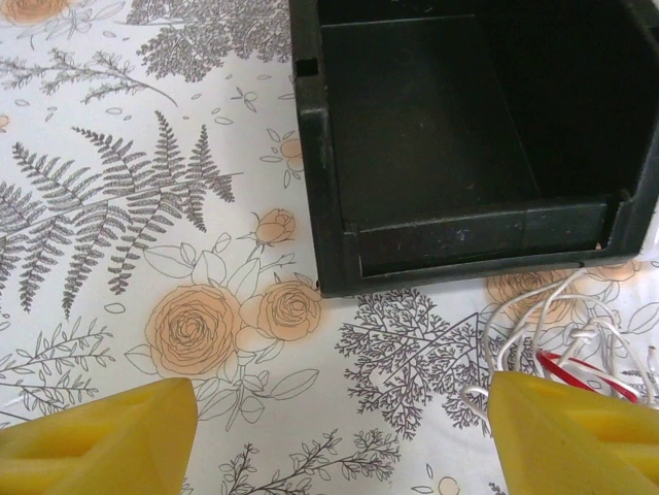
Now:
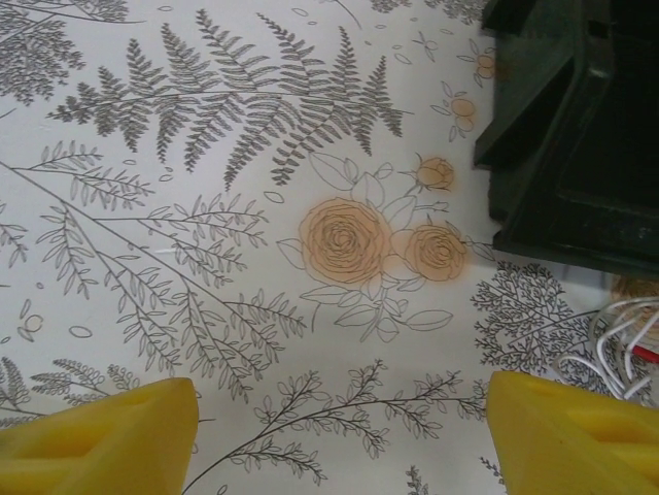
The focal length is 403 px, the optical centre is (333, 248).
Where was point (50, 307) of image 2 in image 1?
out of view
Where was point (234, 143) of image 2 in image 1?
[67, 267]
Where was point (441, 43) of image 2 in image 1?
[260, 91]
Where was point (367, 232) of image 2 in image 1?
[214, 313]
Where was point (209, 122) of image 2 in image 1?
[40, 253]
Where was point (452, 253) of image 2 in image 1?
[307, 304]
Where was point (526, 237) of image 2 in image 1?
[343, 279]
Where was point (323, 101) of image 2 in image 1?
[150, 192]
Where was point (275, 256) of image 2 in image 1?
[125, 369]
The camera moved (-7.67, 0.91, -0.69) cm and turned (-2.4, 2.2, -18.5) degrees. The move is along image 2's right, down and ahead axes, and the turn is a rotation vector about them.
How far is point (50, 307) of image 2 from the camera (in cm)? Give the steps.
Same point in image 1: out of view, so can't triangulate
Estimated depth: about 14.6 cm
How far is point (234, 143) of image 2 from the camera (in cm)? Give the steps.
Same point in image 1: (67, 267)
Lens distortion: small
Corrected for the turn = (67, 267) rotated by (2.4, -2.2, 18.5) degrees = (54, 160)
Parallax in x = 54 - 234 = -180 px
Pixels from centre = 54 - 333 = -279 px
Depth = (focal length * move right - pixels from centre * move ahead) / parallax = (403 * (-7.67) - (-279) * (-0.69)) / (-180) = (-3091.01 - 192.51) / (-180) = -3283.52 / (-180) = 18.2 cm
